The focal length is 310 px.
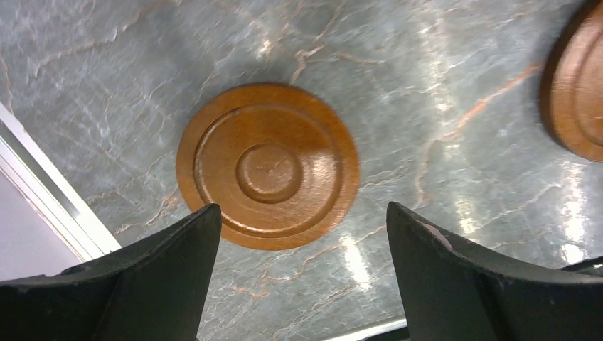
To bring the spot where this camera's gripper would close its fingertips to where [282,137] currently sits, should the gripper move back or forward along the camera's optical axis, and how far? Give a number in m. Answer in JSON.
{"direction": "forward", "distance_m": 0.029}

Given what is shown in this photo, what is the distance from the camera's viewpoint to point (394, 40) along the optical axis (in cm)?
16.4

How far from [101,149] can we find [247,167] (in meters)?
0.089

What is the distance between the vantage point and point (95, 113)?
0.176 metres

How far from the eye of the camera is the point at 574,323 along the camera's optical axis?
1.95 inches

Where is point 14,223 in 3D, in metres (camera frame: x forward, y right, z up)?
(0.206, -0.197, -0.035)

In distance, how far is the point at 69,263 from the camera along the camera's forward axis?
0.751 feet

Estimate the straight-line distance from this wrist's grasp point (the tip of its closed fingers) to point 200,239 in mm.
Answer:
50

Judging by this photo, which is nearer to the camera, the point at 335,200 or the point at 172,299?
the point at 172,299

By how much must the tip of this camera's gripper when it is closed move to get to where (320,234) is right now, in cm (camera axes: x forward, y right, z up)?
(5.6, 1.1, -2.4)

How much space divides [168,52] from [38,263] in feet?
0.609

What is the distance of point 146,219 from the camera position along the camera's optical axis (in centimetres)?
20.8

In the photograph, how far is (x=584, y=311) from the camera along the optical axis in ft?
0.156

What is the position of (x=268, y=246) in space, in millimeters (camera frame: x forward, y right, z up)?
(209, -26, -51)

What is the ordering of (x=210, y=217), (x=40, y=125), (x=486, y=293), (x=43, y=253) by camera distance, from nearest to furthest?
(x=486, y=293)
(x=210, y=217)
(x=40, y=125)
(x=43, y=253)

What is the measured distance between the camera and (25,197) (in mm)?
202

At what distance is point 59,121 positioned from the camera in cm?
17.7

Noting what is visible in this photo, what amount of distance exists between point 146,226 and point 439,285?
191 mm

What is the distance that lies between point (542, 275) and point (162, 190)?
196 mm

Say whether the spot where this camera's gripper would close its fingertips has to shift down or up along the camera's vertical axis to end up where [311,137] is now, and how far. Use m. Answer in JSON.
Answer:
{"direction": "up", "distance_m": 0.038}

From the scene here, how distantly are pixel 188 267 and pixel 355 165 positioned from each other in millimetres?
113

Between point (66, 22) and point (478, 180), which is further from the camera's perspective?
point (478, 180)

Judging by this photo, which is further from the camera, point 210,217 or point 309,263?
point 309,263

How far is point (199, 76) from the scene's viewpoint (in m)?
0.169

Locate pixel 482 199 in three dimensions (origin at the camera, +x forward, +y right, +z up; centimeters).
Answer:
(20.9, 12.0, -1.9)

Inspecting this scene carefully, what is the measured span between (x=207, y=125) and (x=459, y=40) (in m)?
0.145

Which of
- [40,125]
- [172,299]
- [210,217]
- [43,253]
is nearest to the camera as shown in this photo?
[172,299]
